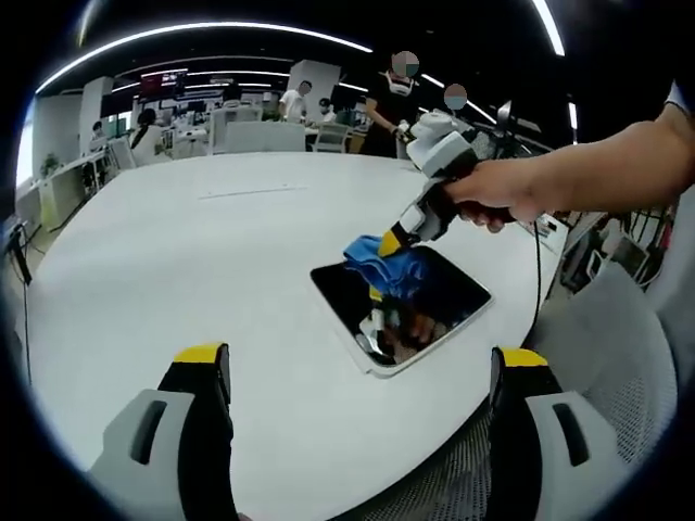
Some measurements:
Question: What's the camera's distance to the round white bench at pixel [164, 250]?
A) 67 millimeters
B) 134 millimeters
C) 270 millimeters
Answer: C

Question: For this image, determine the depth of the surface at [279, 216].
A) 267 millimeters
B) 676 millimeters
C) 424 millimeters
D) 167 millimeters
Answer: C

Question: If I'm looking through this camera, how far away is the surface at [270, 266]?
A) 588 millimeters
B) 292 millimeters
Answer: B

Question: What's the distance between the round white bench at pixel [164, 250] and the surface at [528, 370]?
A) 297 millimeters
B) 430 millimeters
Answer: B

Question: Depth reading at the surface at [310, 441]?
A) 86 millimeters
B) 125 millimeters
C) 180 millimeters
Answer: B

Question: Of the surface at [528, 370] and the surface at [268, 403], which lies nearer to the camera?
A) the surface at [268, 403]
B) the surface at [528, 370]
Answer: B

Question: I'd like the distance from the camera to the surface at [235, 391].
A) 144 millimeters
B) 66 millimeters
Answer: A

